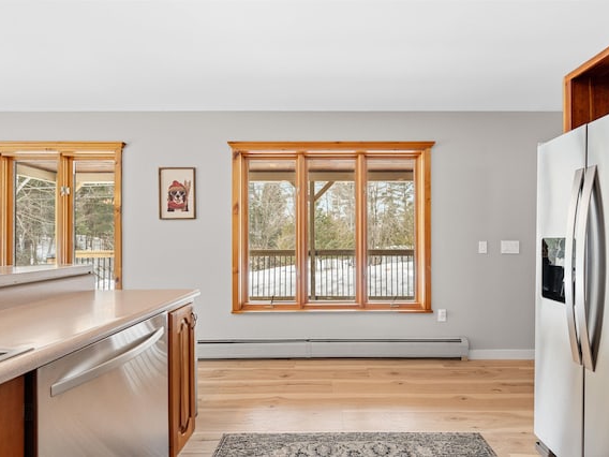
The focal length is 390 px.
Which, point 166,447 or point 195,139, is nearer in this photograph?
point 166,447

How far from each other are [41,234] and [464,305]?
14.0 ft

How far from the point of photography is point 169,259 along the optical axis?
150 inches

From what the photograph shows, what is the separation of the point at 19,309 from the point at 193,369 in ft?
3.22

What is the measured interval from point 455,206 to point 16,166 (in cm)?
439

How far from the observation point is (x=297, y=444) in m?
2.28

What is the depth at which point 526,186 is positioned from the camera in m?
3.77

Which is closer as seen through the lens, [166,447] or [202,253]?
[166,447]

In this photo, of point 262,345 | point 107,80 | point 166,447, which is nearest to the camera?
point 166,447

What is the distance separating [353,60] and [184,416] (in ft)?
8.26

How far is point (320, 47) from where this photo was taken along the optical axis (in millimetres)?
2561

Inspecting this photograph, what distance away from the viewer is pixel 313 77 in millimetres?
3039

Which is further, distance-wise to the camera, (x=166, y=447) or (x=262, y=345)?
(x=262, y=345)

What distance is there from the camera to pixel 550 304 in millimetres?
1920

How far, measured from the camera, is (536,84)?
3170 millimetres

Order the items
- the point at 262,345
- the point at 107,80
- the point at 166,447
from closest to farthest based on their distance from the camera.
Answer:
the point at 166,447
the point at 107,80
the point at 262,345

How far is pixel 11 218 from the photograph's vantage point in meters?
3.86

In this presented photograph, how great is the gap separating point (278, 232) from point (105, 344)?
269cm

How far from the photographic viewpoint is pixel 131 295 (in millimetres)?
2103

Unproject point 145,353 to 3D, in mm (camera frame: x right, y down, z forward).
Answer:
(-673, 529, 1637)

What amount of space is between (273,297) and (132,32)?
259 cm

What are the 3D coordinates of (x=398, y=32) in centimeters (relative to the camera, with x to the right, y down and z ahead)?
(58, -120, 238)

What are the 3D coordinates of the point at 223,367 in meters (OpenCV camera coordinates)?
(-0.75, 1.28, 3.56)
